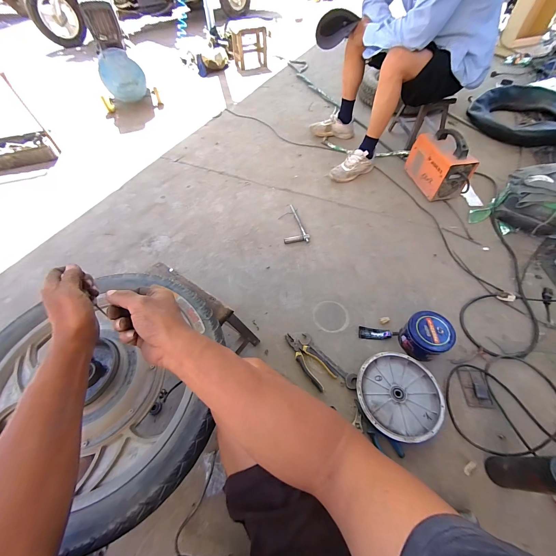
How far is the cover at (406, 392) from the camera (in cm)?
68.2
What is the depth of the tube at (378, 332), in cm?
81.0
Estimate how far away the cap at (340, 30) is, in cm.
109.8
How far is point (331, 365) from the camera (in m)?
0.750
